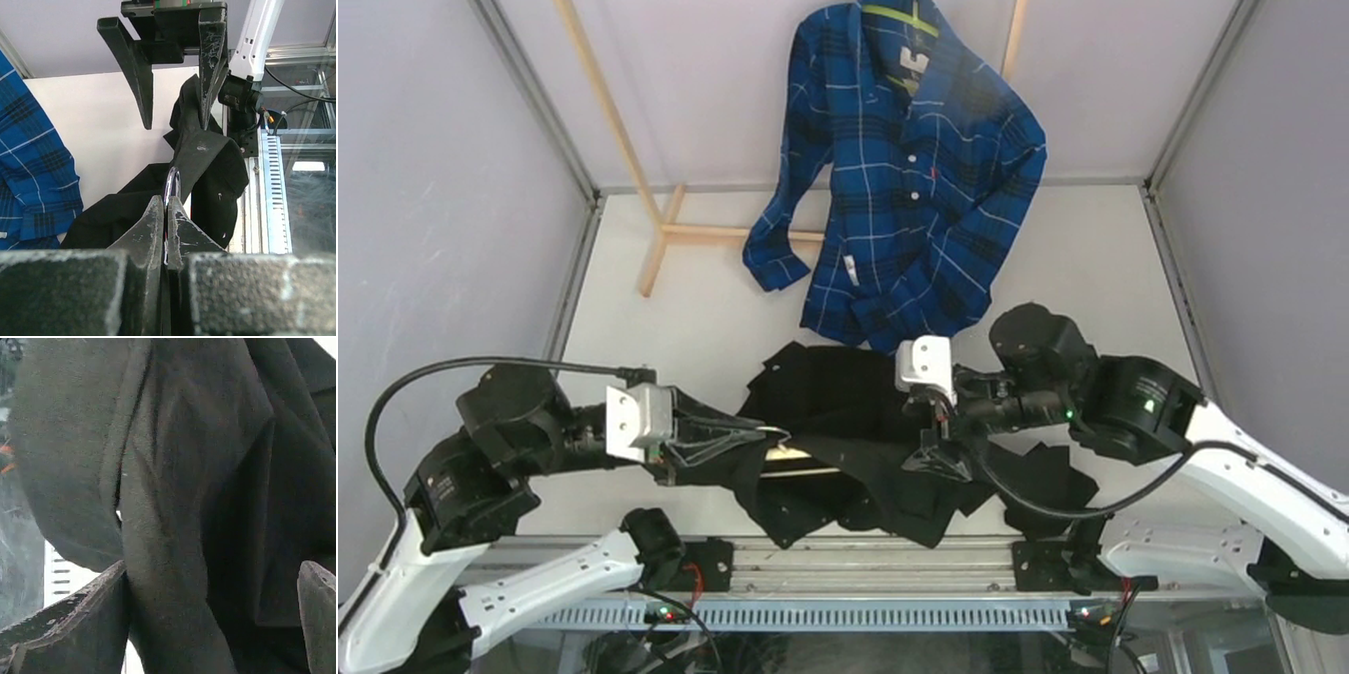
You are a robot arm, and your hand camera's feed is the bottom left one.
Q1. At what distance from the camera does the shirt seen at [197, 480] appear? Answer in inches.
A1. About 6.3 inches

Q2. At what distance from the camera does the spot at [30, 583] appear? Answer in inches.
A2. About 17.6 inches

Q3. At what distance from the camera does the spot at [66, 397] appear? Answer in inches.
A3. About 5.0 inches

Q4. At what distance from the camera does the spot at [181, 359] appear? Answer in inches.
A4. About 5.6 inches

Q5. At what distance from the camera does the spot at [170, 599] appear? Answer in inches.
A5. About 5.2 inches

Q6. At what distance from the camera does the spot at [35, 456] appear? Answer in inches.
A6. About 5.4 inches

